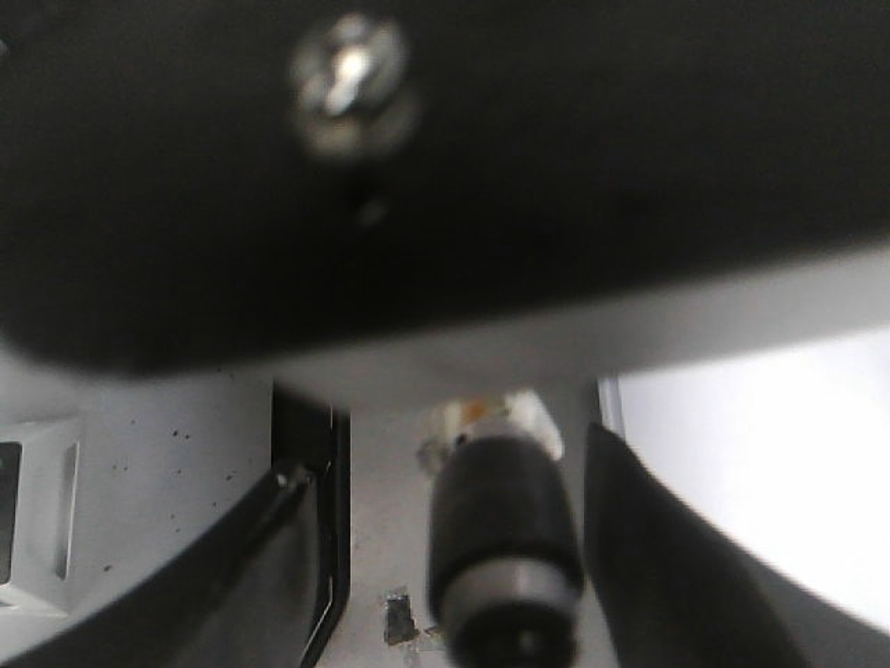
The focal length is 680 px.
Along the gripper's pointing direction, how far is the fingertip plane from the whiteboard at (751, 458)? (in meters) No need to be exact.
Roughly 0.24 m ahead of the tips.
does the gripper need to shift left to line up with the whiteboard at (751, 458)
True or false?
false
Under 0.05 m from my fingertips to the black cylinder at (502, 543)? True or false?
true
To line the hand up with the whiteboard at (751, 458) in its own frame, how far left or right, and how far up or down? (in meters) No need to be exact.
Go 0.17 m right and 0.14 m down.
